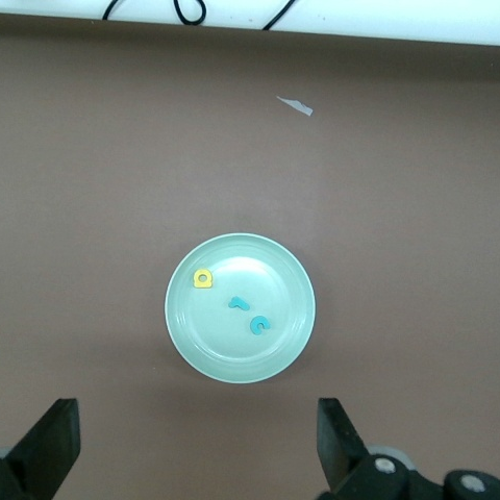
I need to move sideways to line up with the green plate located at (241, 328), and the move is 3.1 cm right.
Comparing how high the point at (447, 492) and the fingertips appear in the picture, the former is lower.
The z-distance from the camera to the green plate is 54.9 cm.
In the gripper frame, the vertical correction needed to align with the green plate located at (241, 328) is 7.2 cm down.
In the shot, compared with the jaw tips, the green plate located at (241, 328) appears higher.
